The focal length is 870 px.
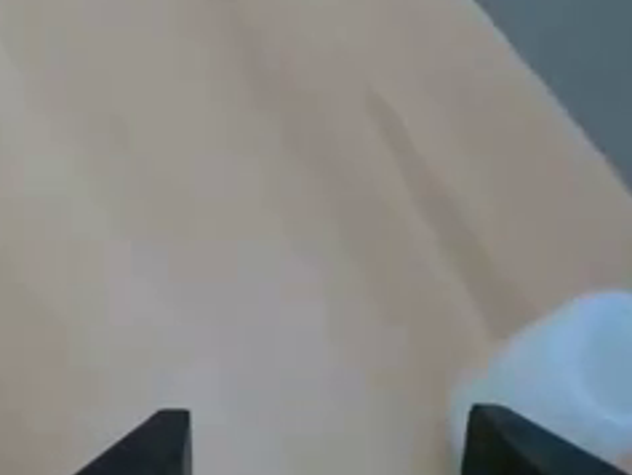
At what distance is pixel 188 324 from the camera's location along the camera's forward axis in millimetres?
222

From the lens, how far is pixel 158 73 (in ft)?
0.82

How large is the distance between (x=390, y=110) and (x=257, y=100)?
39mm

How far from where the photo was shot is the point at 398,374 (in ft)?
0.74

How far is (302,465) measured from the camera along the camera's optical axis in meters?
0.21

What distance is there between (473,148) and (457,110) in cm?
1.3

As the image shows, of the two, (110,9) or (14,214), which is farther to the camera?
(110,9)

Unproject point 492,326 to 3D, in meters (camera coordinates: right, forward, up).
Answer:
(0.047, 0.236, -0.024)

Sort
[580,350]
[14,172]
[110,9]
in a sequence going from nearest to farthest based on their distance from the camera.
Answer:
[580,350] < [14,172] < [110,9]

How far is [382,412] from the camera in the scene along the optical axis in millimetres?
221

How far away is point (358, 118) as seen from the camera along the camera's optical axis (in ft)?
0.84

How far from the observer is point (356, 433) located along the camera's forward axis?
8.57 inches

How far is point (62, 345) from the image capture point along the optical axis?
0.21 metres

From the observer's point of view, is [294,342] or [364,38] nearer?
[294,342]

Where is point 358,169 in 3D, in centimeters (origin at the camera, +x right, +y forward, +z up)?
(1.1, 24.9, 1.9)

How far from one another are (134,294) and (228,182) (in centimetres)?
4.2

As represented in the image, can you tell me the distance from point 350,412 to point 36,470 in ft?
0.26

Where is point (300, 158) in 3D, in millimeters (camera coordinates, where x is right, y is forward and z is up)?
(-5, 247, 22)

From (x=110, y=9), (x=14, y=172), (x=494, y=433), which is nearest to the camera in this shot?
(x=494, y=433)

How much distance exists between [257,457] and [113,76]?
116mm

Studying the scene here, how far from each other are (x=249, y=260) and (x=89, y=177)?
0.05m

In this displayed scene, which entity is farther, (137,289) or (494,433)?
(137,289)

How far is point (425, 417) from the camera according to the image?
0.22m
